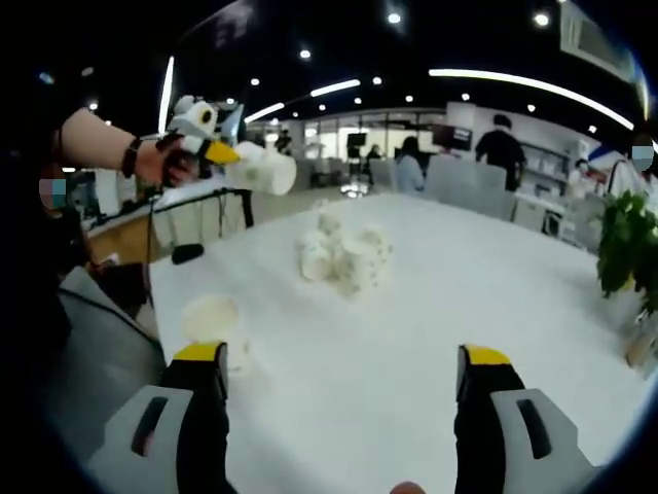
<question>Estimate the distance from the camera to the loose cups near (343, 257). (Unit: cm) Format: JSON</question>
<answer>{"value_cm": 33}</answer>
<question>Estimate the distance from the camera to the worktop near (483, 298). (Unit: cm) Format: JSON</question>
<answer>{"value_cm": 33}</answer>
<question>Estimate the distance from the camera to point (256, 122). (Unit: cm) Format: JSON</question>
<answer>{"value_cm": 461}</answer>
<question>Estimate the distance from the camera to the lone cup near (211, 319). (Unit: cm) Format: JSON</question>
<answer>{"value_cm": 18}</answer>
<question>Estimate the distance from the camera to point (382, 138). (Unit: cm) Format: JSON</question>
<answer>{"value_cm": 470}</answer>
<question>Estimate the distance from the camera to point (442, 144). (Unit: cm) Format: JSON</question>
<answer>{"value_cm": 245}</answer>
